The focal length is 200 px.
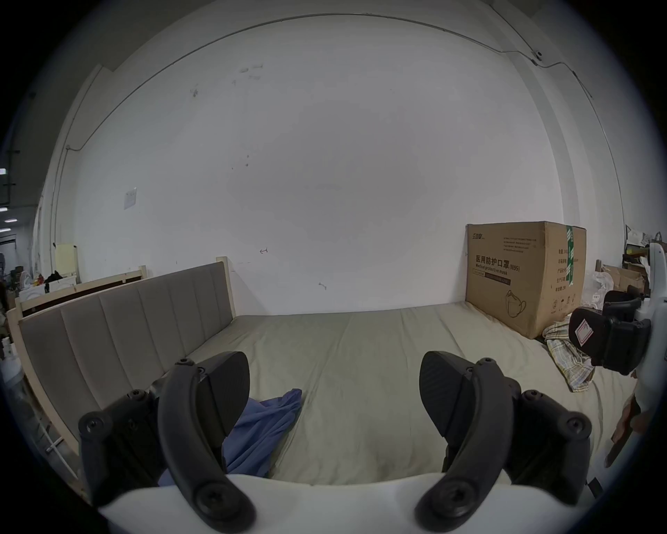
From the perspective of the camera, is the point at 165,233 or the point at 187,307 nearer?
the point at 187,307

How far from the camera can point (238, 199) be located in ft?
3.475

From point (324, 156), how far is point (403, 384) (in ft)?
3.751

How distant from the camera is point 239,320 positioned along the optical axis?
3.512 ft

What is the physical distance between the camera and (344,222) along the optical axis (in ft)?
3.524

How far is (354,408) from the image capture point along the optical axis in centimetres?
42.3

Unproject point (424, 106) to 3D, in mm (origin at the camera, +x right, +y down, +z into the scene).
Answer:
(604, -1073, 929)

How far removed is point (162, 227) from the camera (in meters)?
1.077

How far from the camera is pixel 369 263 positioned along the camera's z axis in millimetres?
1103

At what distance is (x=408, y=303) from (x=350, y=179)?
0.805 metres

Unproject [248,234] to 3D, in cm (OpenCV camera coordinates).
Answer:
(-50.6, -20.1, 109.0)

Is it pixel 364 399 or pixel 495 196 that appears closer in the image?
pixel 364 399

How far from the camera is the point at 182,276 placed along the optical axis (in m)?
0.707

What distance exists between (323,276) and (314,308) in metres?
0.200

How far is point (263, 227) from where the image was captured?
3.557 feet

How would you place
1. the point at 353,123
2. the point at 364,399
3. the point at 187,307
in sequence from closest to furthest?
1. the point at 364,399
2. the point at 187,307
3. the point at 353,123

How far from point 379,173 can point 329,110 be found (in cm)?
52.1

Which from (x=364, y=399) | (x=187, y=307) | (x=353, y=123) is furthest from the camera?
(x=353, y=123)

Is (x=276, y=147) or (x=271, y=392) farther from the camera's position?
(x=276, y=147)

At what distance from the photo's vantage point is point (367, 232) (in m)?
1.079

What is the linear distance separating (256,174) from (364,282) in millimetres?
912

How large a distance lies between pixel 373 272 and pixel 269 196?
29.20 inches

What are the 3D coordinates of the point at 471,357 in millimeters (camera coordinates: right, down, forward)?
(485, 317, 540)
